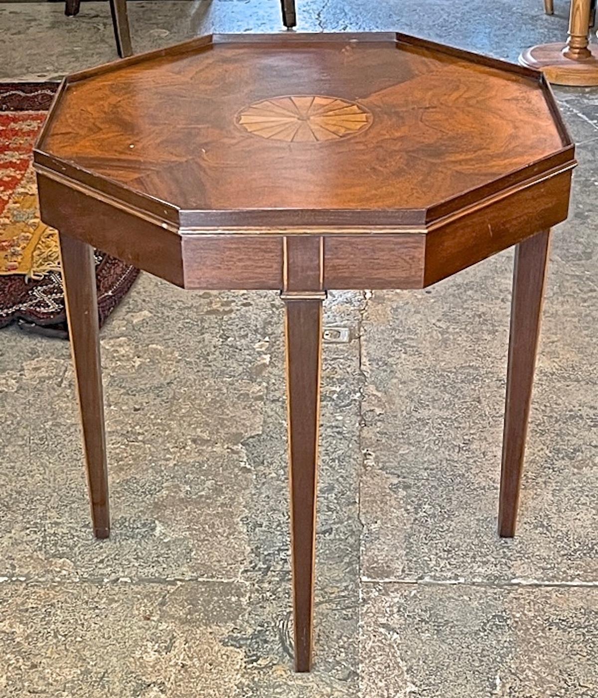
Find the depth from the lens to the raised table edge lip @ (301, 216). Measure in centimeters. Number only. 200.8
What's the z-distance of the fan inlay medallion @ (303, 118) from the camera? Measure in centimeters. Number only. 226.5
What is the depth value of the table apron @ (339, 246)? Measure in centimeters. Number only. 203.0
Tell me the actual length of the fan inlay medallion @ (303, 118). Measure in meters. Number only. 0.170
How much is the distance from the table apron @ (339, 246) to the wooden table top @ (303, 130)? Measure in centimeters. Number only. 25.6
